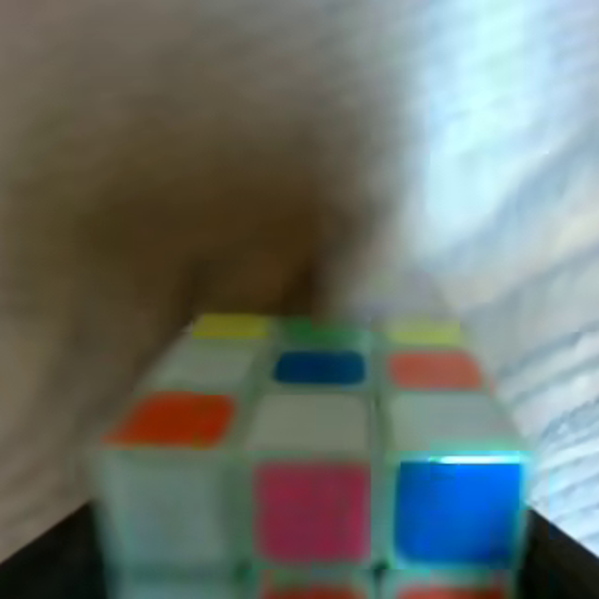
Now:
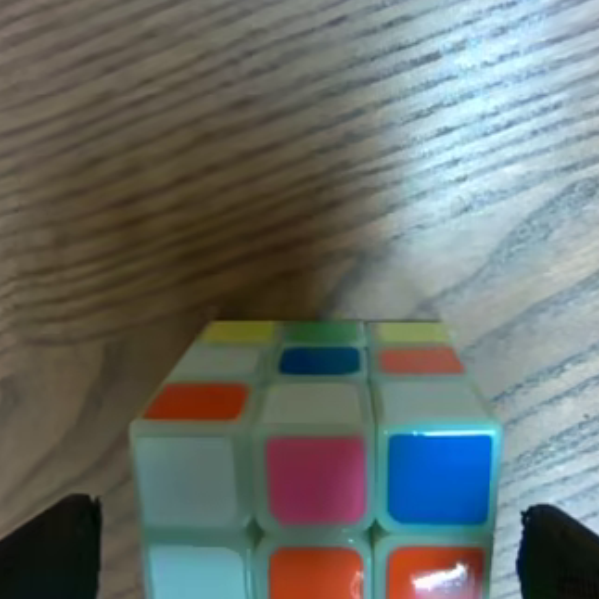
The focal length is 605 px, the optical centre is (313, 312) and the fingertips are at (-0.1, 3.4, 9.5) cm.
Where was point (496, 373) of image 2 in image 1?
[503, 344]
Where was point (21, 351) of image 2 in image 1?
out of view
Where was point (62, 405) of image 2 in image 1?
[22, 378]
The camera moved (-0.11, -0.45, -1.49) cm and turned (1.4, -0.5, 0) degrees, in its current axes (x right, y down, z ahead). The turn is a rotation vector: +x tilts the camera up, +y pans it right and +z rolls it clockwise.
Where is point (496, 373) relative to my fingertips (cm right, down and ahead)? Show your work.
Same point in image 1: (503, 344)
Lens distortion: small
With the camera's turn undone = (503, 344) rotated by (-1.4, 0.5, 0) degrees = (509, 359)
Disparity in y = 359 - 373 = -14 px
Pixels from centre = 359 - 312 = 47 px
Depth = (focal length * move down - pixels from centre * move ahead) / disparity = (605 * (-0.45) - 47 * (-1.49)) / (-14) = (-272.25 - (-70.03)) / (-14) = -202.22 / (-14) = 14.4 cm
Right of the camera = (x - centre x) * depth / focal length = (496 - 313) * 14.4 / 605 = 4.4 cm
Down from the camera = (y - centre y) * depth / focal length = (373 - 312) * 14.4 / 605 = 1.5 cm
From the fingertips = (right, down, depth) - fingertips = (4.4, 1.5, 14.4) - (-0.1, 3.4, 9.5) = (4.5, -1.9, 4.9) cm
Between the fingers? no
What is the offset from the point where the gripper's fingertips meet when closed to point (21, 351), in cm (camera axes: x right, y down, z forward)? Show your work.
Same point in image 1: out of view, so can't triangulate
Depth by eye: about 15.0 cm
Right of the camera = (x - centre x) * depth / focal length = (21 - 313) * 15.0 / 605 = -7.2 cm
Down from the camera = (y - centre y) * depth / focal length = (351 - 312) * 15.0 / 605 = 1.0 cm
From the fingertips = (right, down, depth) - fingertips = (-7.2, 1.0, 15.0) - (-0.1, 3.4, 9.5) = (-7.1, -2.4, 5.5) cm
Between the fingers? no
